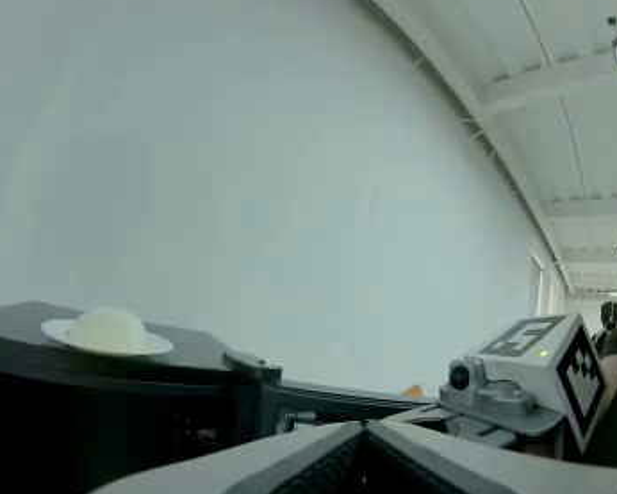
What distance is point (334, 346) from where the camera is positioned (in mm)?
1040

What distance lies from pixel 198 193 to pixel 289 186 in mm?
320

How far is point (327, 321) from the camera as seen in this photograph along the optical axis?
1027mm

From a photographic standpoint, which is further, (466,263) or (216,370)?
(466,263)

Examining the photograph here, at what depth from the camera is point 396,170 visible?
4.340 feet

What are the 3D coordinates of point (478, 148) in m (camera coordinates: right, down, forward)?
(1.369, -0.864, 1.924)

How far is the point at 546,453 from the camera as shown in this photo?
8.0cm

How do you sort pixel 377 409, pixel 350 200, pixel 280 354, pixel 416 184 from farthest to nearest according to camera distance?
pixel 416 184
pixel 350 200
pixel 280 354
pixel 377 409

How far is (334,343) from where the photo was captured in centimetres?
104.1

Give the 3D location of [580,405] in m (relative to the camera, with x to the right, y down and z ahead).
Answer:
(0.151, 0.086, 0.087)

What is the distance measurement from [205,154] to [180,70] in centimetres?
30.2

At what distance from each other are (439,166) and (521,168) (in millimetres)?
1388

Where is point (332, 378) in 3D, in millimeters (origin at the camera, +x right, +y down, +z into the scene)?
(87, 544, 1022)

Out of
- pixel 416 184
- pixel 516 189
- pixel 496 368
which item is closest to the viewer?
pixel 496 368

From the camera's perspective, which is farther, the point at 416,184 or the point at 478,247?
the point at 478,247

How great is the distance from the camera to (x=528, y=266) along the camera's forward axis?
7.986ft

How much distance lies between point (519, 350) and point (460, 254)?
1742mm

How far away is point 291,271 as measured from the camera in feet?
3.15

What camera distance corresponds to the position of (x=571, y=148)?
1718mm

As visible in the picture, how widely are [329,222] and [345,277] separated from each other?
0.23 metres

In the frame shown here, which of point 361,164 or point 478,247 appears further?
point 478,247

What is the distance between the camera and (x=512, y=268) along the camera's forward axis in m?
2.14

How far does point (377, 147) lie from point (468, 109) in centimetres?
110.2
